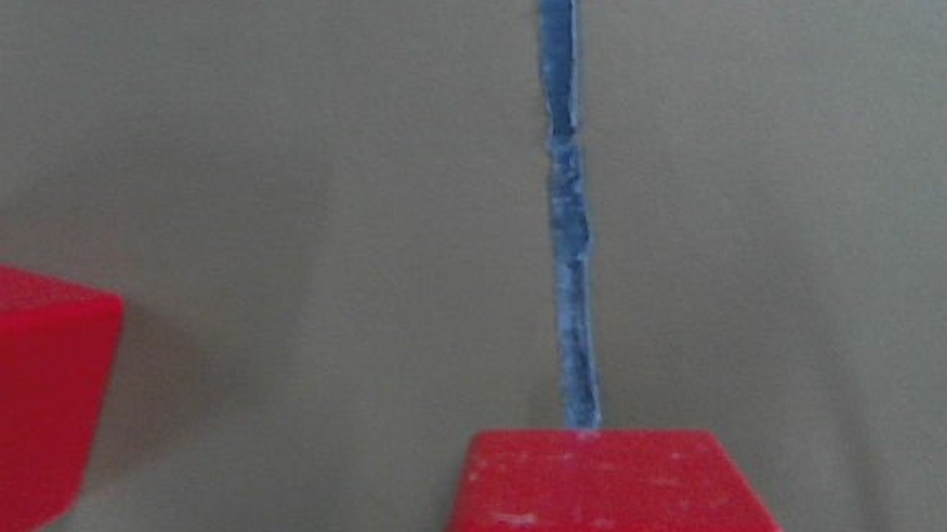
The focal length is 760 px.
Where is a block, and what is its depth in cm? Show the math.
Pixel: (621, 506)
Opposite edges: (453, 507), (762, 507)
Size in the image = 762 - 453 = 309 px
Real size ~ 4.9 cm
Distance = focal length * real size / size in the image = 760 * 4.9 / 309 = 12.1 cm
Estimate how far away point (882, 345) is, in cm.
17.0
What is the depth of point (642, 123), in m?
0.173
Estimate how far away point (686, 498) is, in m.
0.124
